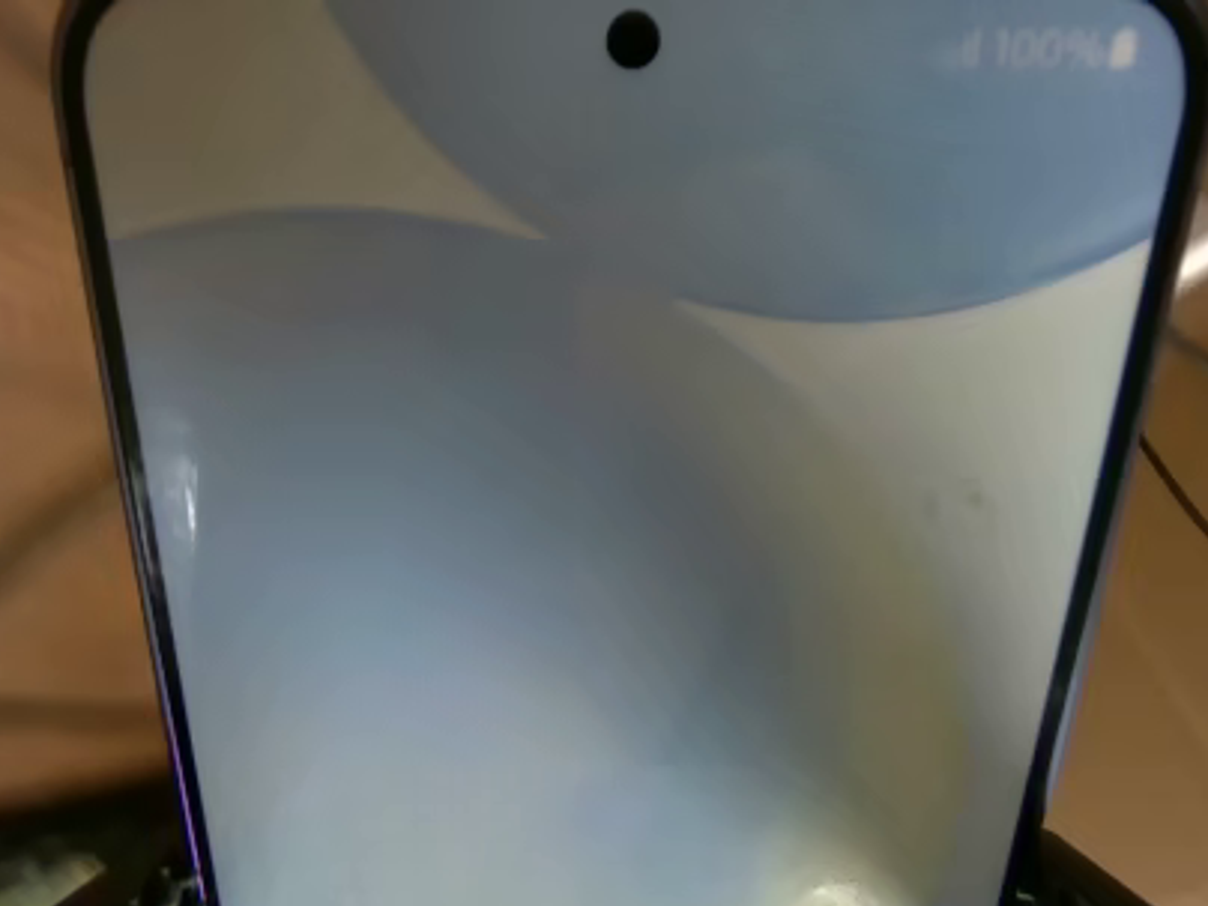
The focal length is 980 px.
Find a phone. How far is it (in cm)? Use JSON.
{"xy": [629, 300], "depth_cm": 6.4}
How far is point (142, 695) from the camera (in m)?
0.414
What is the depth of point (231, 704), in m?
0.076
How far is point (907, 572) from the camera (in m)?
0.071
